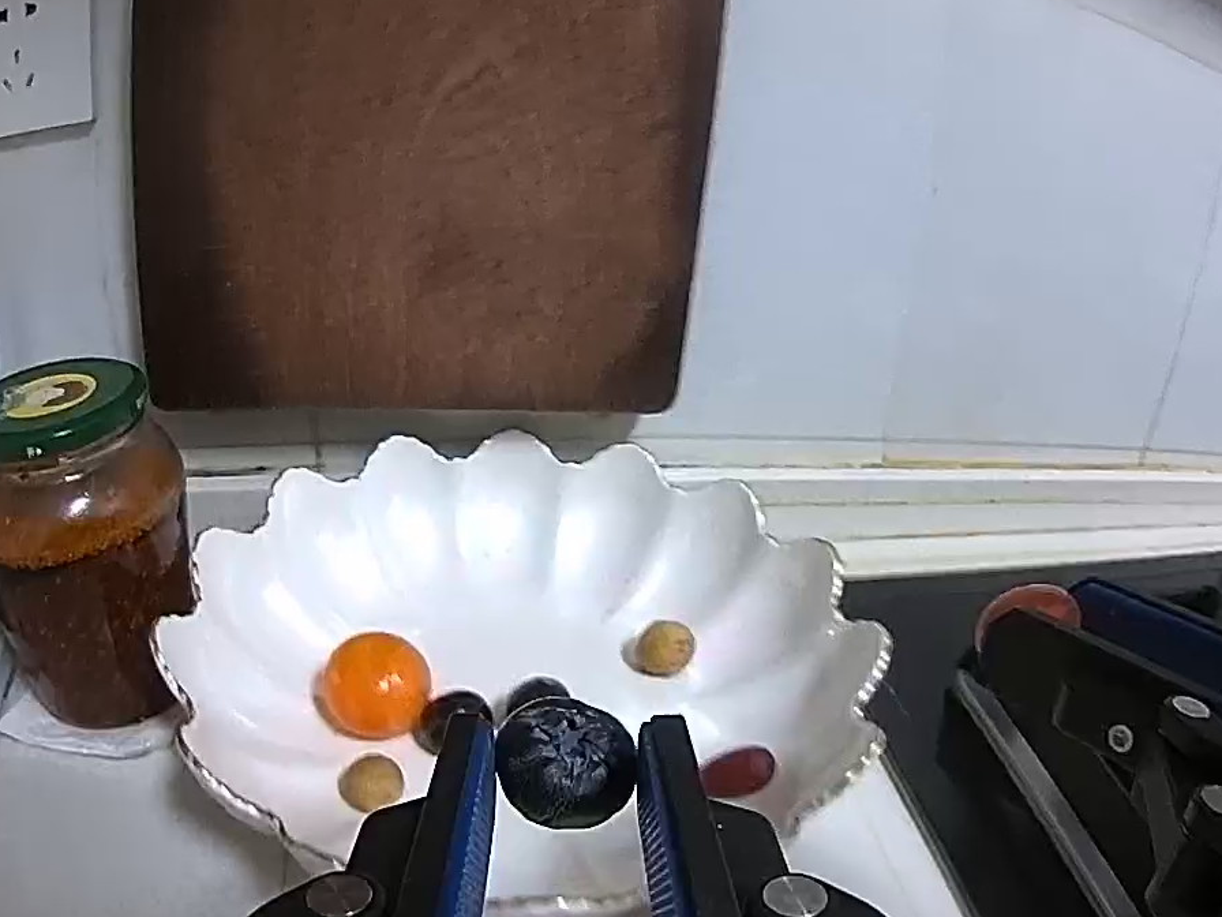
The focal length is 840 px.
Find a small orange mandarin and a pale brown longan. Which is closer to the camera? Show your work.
Small orange mandarin: pixel (378, 685), depth ≈ 32.0 cm
Pale brown longan: pixel (660, 646), depth ≈ 37.1 cm
Comparison: 32.0 < 37.1
Closer: small orange mandarin
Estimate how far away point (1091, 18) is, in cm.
35.8
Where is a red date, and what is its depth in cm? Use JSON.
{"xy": [737, 768], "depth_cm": 30.7}
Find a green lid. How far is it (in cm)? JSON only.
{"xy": [52, 412], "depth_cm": 27.1}
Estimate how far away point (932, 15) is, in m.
0.36
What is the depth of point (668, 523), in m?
0.43
